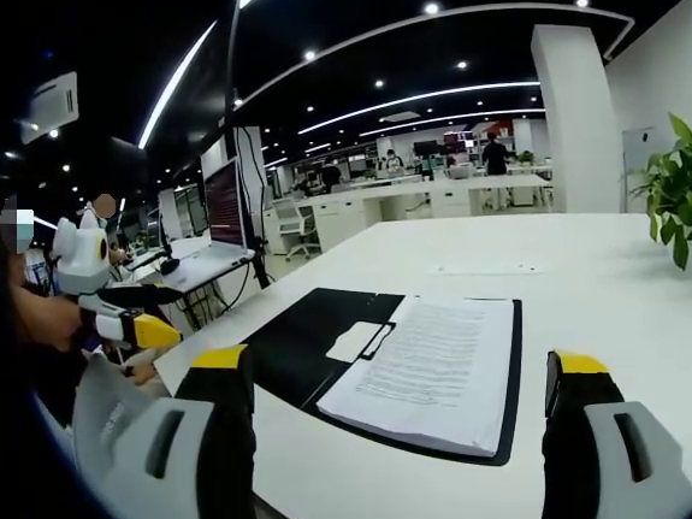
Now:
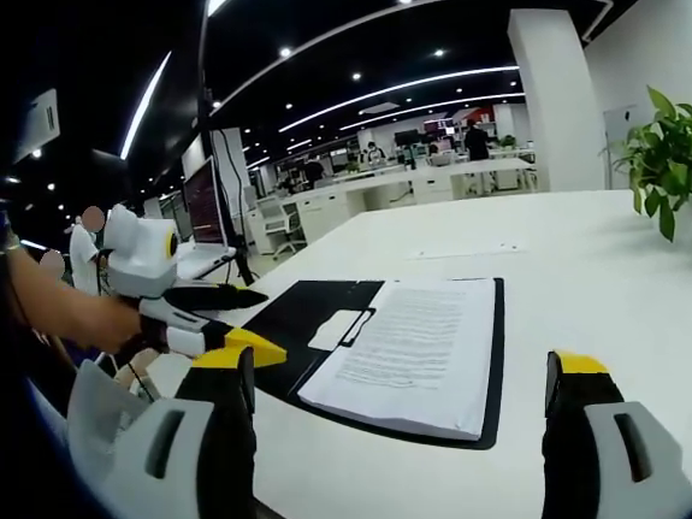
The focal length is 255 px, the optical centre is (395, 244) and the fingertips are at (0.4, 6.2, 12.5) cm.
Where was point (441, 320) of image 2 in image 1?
[460, 339]
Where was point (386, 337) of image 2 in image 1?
[407, 353]
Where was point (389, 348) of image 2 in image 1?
[409, 364]
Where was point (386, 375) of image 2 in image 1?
[407, 390]
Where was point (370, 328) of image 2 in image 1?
[390, 342]
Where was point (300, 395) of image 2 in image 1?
[318, 406]
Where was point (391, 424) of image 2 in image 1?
[410, 439]
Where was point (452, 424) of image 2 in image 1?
[470, 441]
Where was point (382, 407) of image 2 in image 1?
[402, 422]
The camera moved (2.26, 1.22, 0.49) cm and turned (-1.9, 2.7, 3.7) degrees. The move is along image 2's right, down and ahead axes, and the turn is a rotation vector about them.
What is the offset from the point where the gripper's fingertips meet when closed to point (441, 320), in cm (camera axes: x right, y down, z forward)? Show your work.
Match in image 1: (460, 339)
Lens distortion: too large to triangulate
Depth ~ 35.3 cm
Right of the camera ~ 6.6 cm
Down from the camera ~ 11.1 cm
Offset = (right, down, depth) - fingertips = (6.6, 11.1, 35.3) - (0.4, 6.2, 12.5) = (6.2, 4.9, 22.8) cm
Between the fingers? no
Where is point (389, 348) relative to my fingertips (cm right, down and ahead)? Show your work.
Match in image 1: (409, 364)
Lens distortion: too large to triangulate
Depth ~ 31.8 cm
Right of the camera ~ -0.8 cm
Down from the camera ~ 13.8 cm
Offset = (right, down, depth) - fingertips = (-0.8, 13.8, 31.8) - (0.4, 6.2, 12.5) = (-1.2, 7.6, 19.3) cm
Between the fingers? no
